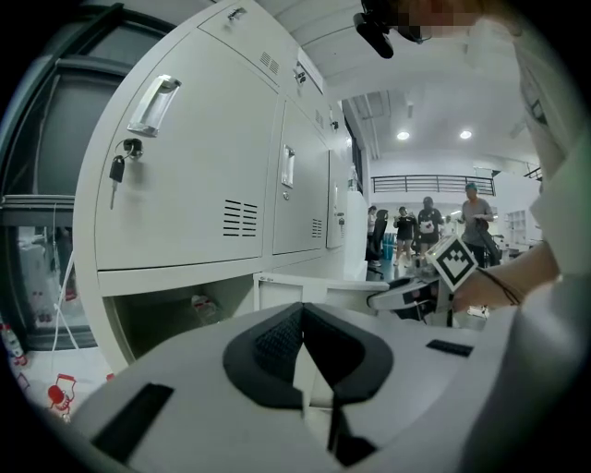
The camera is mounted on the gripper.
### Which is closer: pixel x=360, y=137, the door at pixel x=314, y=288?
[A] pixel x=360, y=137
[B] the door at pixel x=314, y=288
B

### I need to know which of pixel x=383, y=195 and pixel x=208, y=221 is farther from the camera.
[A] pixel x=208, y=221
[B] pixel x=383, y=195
B

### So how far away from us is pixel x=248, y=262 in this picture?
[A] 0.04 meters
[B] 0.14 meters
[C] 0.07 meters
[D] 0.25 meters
D

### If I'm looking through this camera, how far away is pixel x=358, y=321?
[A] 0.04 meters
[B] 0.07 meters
B

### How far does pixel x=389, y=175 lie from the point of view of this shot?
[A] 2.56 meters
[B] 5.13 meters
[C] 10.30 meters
B

